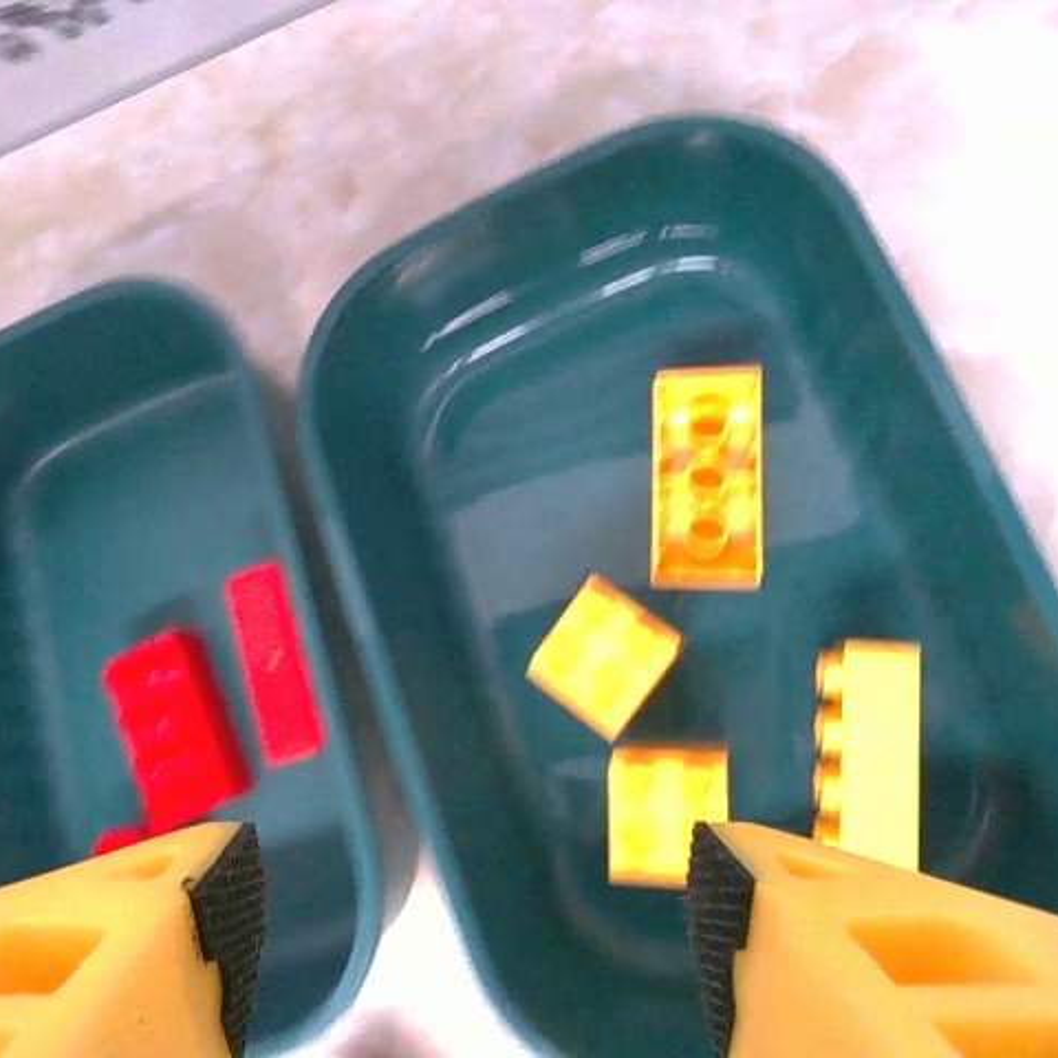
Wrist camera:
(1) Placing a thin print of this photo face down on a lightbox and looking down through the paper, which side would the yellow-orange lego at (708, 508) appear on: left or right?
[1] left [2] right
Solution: [1]
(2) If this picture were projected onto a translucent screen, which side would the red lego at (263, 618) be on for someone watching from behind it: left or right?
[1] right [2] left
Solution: [1]
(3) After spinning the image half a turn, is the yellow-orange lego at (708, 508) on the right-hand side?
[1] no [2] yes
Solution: [1]
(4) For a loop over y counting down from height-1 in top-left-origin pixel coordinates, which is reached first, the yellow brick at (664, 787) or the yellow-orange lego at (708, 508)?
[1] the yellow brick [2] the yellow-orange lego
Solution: [1]
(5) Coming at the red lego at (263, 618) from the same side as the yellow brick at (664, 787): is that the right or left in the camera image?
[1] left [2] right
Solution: [2]
